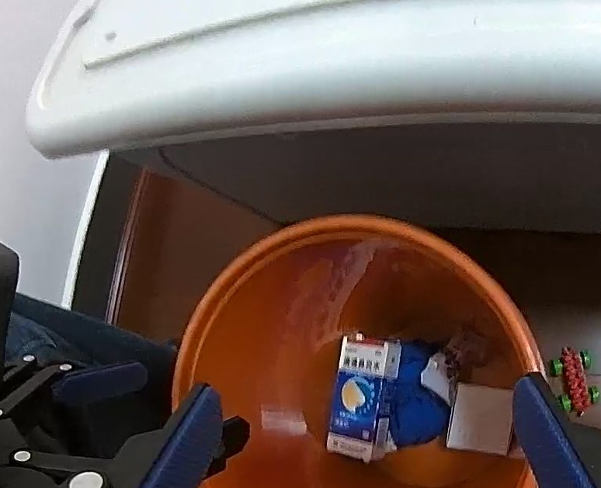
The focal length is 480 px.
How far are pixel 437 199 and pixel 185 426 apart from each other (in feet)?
1.203

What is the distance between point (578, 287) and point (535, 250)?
0.063 metres

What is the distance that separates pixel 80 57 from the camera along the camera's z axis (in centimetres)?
35.8

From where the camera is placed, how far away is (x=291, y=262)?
1.072 ft

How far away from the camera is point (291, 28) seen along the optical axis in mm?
244

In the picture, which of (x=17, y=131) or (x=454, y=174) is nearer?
(x=454, y=174)

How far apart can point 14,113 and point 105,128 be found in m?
0.403

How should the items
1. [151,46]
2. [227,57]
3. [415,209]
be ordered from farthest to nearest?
[415,209], [151,46], [227,57]

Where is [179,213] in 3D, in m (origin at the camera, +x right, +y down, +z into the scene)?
(-0.194, -0.049, 0.750)

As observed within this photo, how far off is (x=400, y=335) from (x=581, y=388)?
20.1 cm

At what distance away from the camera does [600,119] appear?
6.55 inches

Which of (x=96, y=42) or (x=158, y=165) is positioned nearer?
(x=96, y=42)

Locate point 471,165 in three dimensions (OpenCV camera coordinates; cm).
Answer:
(12.1, -5.7, 32.4)

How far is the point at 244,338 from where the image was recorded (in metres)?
0.355

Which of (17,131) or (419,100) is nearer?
(419,100)

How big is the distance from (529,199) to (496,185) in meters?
0.046

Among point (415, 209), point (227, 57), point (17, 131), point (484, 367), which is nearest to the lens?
point (227, 57)

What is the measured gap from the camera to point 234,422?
196 millimetres

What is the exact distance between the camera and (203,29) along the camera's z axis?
0.918ft

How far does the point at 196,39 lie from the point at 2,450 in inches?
9.98

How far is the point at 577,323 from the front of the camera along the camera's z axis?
430 mm

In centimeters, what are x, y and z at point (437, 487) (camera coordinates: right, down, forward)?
(13.2, 24.5, 42.1)

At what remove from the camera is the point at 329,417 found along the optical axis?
0.472m
